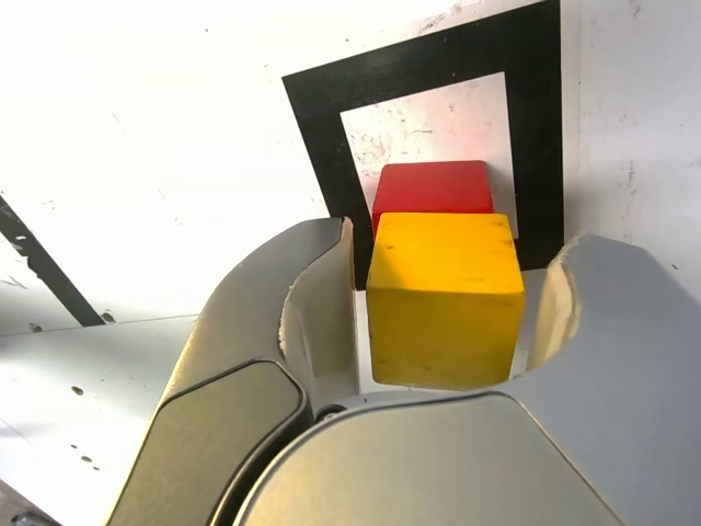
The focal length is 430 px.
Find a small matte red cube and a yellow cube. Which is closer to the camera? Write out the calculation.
Small matte red cube: pixel (454, 186), depth ≈ 15.4 cm
Yellow cube: pixel (446, 298), depth ≈ 10.9 cm
Compare the depths: 10.9 < 15.4
Closer to the camera: yellow cube
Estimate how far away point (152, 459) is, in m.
0.062
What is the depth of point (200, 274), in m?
0.231
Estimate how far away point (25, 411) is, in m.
0.363
